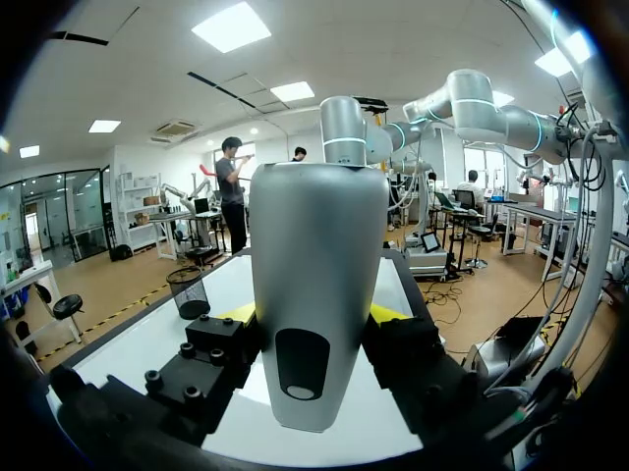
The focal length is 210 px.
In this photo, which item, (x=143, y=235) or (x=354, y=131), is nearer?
(x=354, y=131)

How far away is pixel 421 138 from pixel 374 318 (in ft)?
2.54

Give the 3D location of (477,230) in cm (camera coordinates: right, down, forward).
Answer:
(207.2, 1.4, 205.0)

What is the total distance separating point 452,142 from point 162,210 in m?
7.71

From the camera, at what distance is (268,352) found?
0.09 m

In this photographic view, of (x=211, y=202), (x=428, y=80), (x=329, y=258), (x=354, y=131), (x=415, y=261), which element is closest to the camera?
(x=329, y=258)

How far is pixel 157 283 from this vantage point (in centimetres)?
214.9

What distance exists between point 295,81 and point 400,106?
215.2 cm

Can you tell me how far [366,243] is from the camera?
74mm

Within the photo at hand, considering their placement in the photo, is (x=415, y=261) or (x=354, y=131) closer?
(x=354, y=131)

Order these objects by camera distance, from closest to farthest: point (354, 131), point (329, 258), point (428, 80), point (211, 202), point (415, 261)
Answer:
point (329, 258)
point (354, 131)
point (415, 261)
point (428, 80)
point (211, 202)

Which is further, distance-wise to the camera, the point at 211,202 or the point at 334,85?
the point at 211,202

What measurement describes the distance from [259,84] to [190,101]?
119.6 centimetres

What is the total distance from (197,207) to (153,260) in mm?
1586

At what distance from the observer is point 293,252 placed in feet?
0.23

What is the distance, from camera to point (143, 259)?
120.12 inches

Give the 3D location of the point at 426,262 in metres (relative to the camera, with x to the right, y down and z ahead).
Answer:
(1.148, 0.345, 1.898)

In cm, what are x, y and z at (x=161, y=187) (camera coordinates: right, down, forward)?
(-239.2, -64.6, 257.2)

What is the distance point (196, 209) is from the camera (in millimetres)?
2692

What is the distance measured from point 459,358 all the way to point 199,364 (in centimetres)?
147.4

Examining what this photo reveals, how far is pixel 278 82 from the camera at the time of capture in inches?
99.14

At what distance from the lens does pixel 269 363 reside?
89 mm

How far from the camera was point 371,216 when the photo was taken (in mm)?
73
